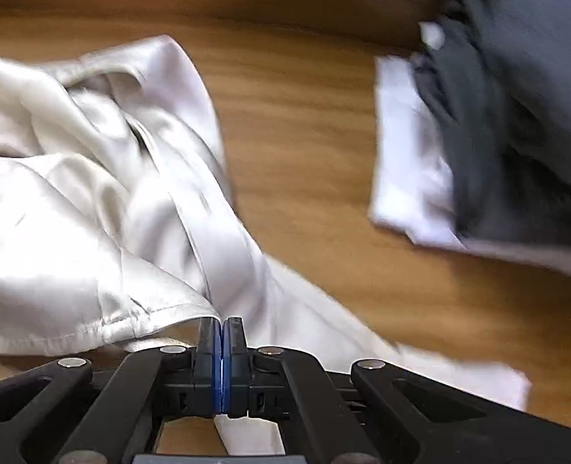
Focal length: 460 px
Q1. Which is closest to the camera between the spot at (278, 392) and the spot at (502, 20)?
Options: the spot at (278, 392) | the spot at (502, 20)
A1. the spot at (278, 392)

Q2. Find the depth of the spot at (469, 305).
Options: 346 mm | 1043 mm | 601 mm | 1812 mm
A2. 346 mm

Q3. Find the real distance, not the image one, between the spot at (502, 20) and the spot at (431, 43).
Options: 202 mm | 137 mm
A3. 137 mm

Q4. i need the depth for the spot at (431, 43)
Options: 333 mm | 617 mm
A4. 333 mm

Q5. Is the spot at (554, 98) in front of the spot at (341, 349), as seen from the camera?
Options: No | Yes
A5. Yes

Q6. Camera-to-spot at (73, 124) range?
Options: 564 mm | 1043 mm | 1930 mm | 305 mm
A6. 305 mm

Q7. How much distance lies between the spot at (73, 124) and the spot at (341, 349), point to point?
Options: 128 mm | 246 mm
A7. 246 mm

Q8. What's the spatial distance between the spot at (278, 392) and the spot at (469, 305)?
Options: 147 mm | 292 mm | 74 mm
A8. 292 mm

